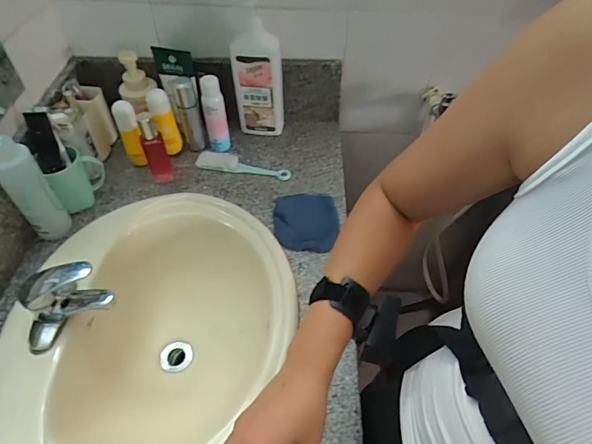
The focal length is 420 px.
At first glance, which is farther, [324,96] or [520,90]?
[324,96]

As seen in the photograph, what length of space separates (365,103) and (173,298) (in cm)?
60.5

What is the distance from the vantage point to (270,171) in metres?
0.894

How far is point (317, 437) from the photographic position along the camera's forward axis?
0.368 meters

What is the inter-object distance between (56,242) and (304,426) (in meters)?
0.622

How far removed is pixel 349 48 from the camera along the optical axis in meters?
0.887

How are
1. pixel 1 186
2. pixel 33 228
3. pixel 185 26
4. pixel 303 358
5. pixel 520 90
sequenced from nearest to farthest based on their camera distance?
pixel 520 90 → pixel 303 358 → pixel 1 186 → pixel 33 228 → pixel 185 26

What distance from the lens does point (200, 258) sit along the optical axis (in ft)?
2.564

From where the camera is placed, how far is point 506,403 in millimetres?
316

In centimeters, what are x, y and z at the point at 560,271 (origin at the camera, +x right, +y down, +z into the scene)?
(15.3, 2.9, 23.6)

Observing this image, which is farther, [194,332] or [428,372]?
[194,332]

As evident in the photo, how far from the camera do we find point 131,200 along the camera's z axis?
2.759ft

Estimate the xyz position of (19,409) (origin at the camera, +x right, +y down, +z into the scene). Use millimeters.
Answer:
(-383, 261, 586)

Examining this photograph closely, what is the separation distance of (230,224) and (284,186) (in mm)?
150

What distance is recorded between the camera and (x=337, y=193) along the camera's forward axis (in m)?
0.856

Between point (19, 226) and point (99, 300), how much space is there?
234mm

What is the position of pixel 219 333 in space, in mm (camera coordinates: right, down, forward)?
(-141, 205, 767)

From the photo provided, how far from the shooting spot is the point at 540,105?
0.251 m

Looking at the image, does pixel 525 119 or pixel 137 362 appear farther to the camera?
pixel 137 362

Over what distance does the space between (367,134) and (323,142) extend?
0.119m

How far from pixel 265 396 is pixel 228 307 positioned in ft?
1.311

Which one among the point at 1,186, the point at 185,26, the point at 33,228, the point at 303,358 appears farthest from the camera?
the point at 185,26

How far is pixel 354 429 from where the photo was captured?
57.1 centimetres
